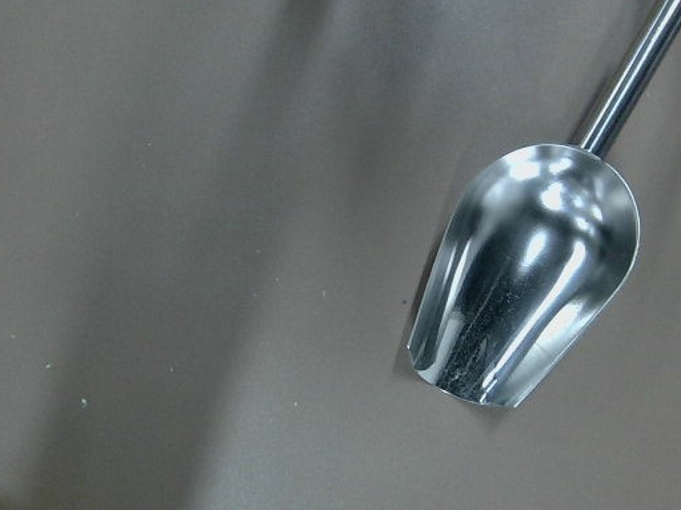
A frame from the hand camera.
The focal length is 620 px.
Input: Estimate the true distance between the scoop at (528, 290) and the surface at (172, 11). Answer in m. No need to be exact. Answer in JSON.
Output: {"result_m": 0.25}
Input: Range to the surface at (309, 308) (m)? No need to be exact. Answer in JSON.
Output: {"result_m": 0.35}
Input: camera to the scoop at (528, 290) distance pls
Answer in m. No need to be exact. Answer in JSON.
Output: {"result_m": 0.33}
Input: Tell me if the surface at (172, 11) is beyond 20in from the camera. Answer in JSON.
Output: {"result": false}
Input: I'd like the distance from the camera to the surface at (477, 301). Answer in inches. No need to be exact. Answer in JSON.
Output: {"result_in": 13}
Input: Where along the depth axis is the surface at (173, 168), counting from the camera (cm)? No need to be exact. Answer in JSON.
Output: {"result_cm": 35}
